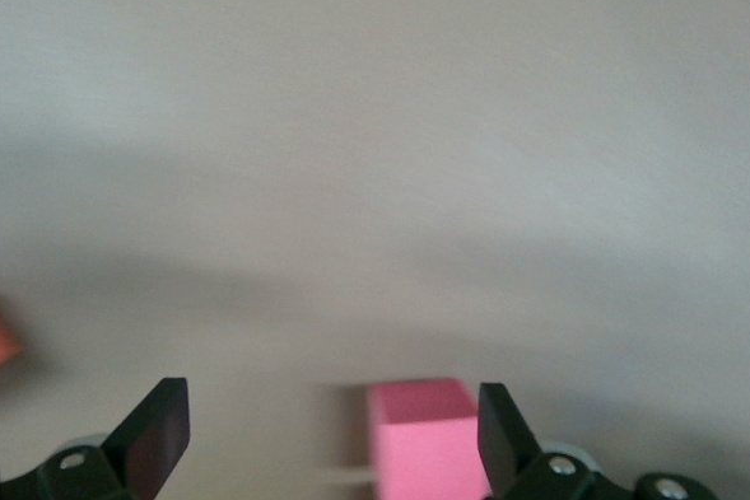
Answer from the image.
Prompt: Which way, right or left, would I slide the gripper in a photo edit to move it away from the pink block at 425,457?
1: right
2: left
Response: 2

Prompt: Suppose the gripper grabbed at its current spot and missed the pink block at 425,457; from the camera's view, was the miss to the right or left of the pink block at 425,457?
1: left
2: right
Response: 1

